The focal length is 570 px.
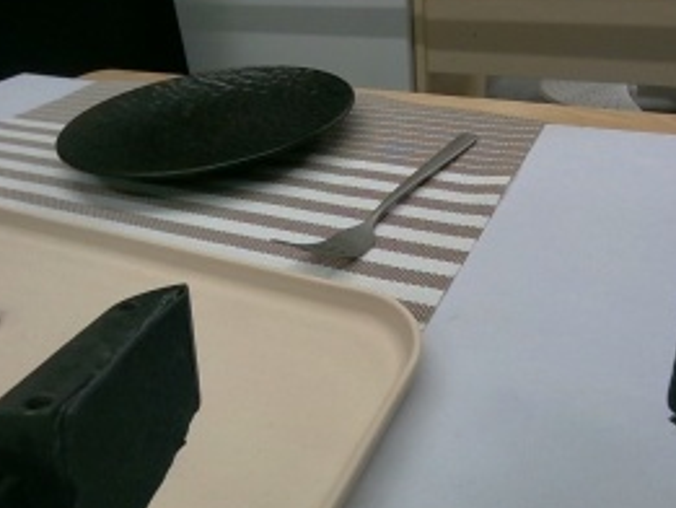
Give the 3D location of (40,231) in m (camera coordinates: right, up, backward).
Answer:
(-0.165, 0.012, -0.326)

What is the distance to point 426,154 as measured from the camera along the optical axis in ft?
1.209

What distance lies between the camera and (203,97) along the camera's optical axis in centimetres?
47.5

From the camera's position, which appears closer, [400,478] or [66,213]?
[400,478]

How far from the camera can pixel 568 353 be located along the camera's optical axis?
20.6 cm

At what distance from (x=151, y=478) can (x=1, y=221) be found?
31.4cm

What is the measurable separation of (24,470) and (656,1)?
143.1 centimetres

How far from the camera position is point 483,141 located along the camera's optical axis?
14.79 inches

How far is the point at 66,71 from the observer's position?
4.244 feet

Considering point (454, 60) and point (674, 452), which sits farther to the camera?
point (454, 60)

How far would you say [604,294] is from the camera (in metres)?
0.232

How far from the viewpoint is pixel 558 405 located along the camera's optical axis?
0.187 meters

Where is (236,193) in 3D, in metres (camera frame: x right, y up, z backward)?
(-0.060, 0.037, -0.350)

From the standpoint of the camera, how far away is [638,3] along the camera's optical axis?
118.5 cm

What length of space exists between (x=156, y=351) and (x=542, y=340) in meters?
0.169

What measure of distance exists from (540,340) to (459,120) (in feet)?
0.772

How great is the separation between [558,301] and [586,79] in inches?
50.97

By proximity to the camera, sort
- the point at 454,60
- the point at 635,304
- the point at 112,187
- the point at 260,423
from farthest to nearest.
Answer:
1. the point at 454,60
2. the point at 112,187
3. the point at 635,304
4. the point at 260,423

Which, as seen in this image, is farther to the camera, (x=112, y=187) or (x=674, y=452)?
(x=112, y=187)

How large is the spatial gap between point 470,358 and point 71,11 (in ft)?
4.453

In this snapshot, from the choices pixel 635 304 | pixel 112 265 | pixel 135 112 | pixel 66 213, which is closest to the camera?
pixel 635 304

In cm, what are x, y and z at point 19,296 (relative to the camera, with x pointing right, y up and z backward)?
(-15.2, -2.1, -28.1)

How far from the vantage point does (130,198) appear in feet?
1.186
